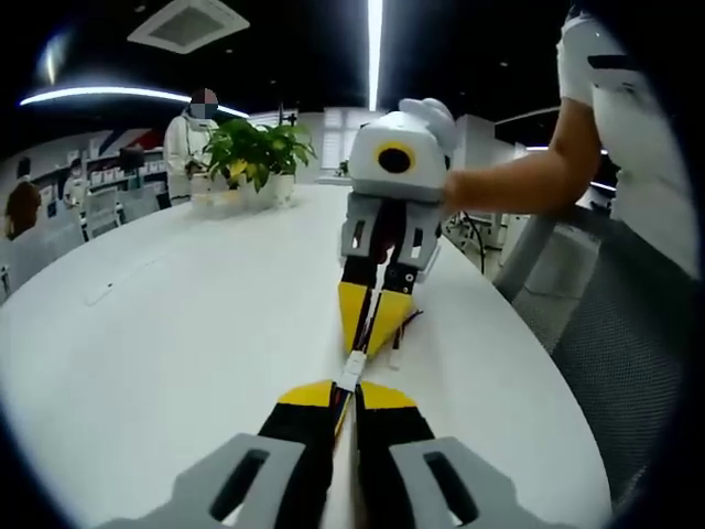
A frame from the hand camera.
Of pixel (205, 233) and pixel (192, 324), which is a longer way from the camera?
=> Pixel (205, 233)
Of the two, pixel (351, 358) and pixel (220, 191), which is closest to the camera?
=> Pixel (351, 358)
What depth would a depth sensor at the camera report for pixel (290, 424)? (in cm)
=> 6.4 cm
